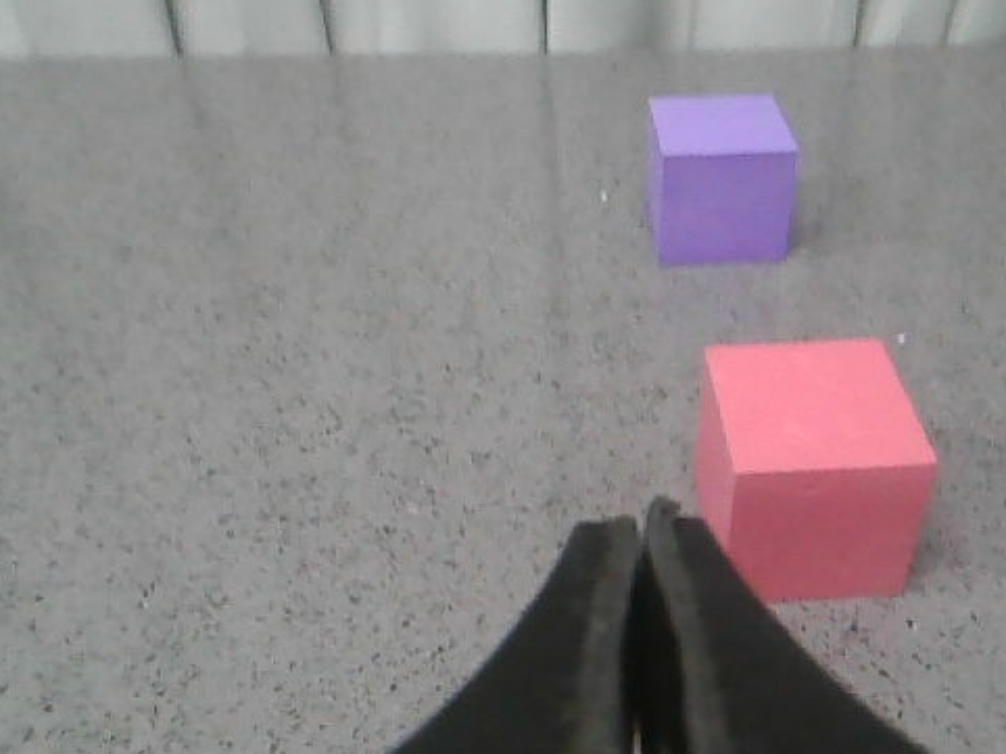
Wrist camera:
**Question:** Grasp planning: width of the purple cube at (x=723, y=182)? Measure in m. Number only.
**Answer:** 0.066

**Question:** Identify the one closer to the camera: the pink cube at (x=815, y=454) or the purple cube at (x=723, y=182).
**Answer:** pink cube

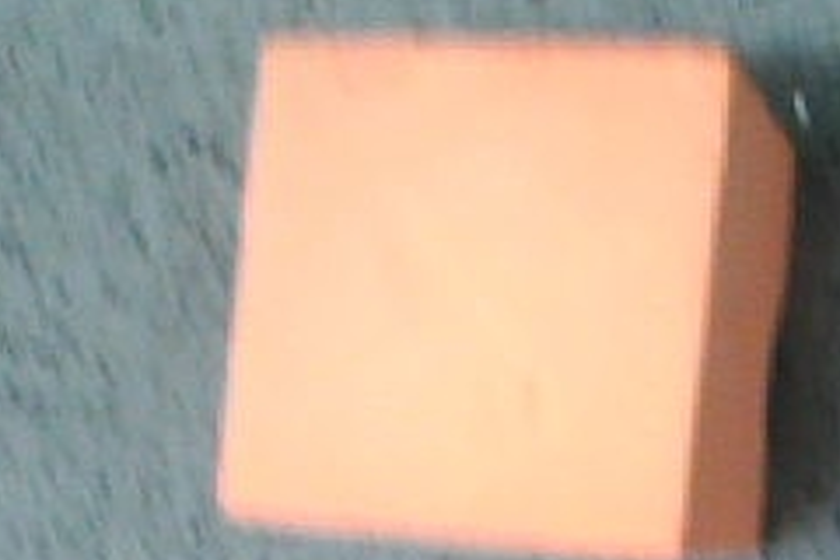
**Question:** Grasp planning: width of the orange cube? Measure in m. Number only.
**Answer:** 0.074

